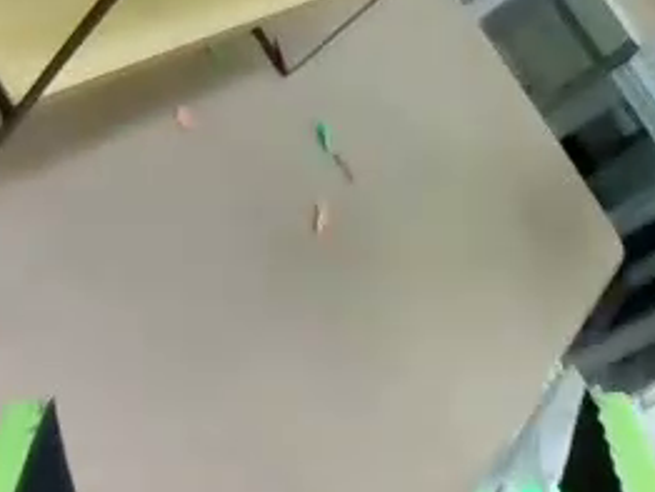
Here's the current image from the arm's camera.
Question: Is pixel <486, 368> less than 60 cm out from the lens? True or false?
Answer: false

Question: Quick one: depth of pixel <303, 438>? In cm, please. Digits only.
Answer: 64.8

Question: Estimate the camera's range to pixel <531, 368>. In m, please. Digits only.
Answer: 0.872

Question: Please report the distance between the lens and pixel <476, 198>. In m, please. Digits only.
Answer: 0.926

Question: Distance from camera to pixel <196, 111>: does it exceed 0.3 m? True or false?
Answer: true

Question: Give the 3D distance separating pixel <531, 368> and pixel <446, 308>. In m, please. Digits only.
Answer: 0.123

